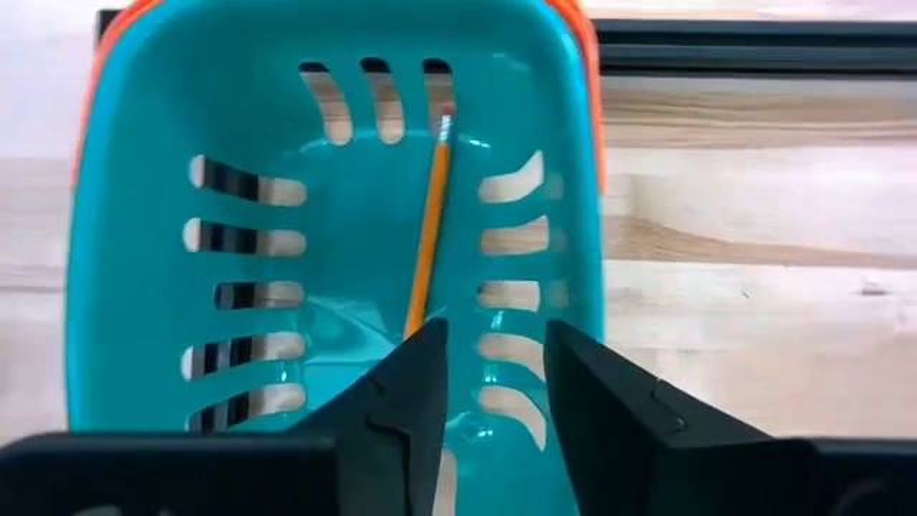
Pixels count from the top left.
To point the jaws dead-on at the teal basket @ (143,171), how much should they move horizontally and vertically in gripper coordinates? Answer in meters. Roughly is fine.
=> left by 0.12 m / up by 0.03 m
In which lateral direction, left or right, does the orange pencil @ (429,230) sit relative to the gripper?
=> left
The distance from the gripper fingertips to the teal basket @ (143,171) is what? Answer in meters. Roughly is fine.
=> 0.14 m
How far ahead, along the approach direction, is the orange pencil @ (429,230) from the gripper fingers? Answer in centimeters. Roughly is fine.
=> 13 cm
